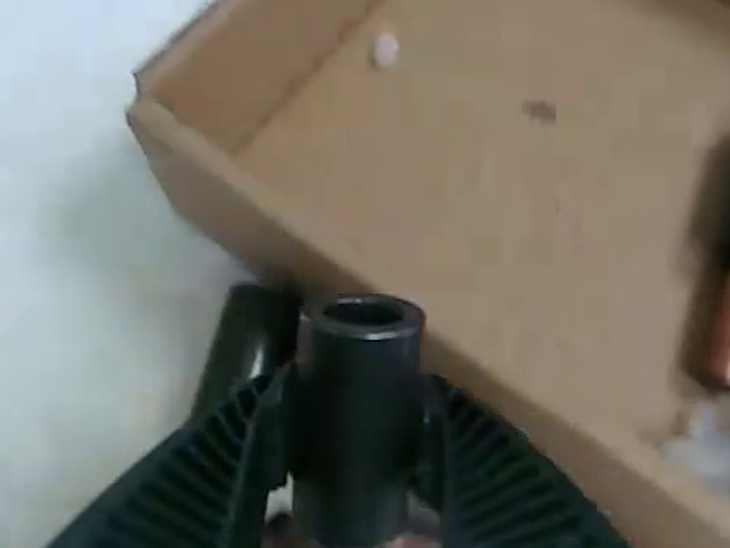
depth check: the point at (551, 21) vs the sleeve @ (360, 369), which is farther the point at (551, 21)
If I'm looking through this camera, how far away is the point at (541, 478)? about 9.8 cm
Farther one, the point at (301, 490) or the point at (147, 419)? the point at (147, 419)
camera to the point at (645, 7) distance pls about 22.4 cm
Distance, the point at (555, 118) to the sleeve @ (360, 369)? about 12.3 cm
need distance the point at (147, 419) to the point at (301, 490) about 6.6 cm
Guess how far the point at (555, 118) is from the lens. about 20.8 cm
